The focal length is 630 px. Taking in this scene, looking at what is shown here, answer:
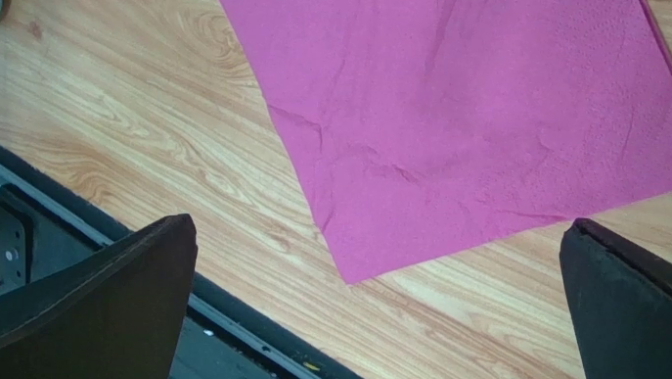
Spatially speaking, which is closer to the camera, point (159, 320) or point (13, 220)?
point (159, 320)

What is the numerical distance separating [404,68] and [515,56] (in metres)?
0.06

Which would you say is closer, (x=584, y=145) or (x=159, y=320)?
(x=159, y=320)

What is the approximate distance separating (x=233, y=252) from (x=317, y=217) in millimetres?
81

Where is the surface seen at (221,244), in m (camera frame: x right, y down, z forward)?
(-0.074, 0.035, 0.420)

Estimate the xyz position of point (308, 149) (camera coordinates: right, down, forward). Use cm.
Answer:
(-1.5, -2.3, 35.2)

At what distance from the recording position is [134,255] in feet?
0.40

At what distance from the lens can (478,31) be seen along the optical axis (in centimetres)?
27.6

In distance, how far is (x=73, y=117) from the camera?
18.86 inches

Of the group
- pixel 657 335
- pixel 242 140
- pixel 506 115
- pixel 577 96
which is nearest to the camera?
pixel 657 335

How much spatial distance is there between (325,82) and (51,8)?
246 millimetres

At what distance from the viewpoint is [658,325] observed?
94 mm

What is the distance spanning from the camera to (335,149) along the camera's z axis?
1.119 ft

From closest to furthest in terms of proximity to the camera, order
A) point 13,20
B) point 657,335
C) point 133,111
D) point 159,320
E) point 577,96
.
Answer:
point 657,335 → point 159,320 → point 577,96 → point 133,111 → point 13,20

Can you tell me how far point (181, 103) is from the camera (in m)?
0.41

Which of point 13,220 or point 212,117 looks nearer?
point 212,117

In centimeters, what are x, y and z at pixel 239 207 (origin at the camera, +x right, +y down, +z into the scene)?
(-6.0, 1.0, 40.2)

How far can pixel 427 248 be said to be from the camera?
0.32 meters

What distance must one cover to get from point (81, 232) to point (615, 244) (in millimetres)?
480

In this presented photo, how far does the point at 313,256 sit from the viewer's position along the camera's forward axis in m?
0.38

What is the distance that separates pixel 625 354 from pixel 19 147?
533 millimetres

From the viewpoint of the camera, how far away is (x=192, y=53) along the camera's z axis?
387 mm
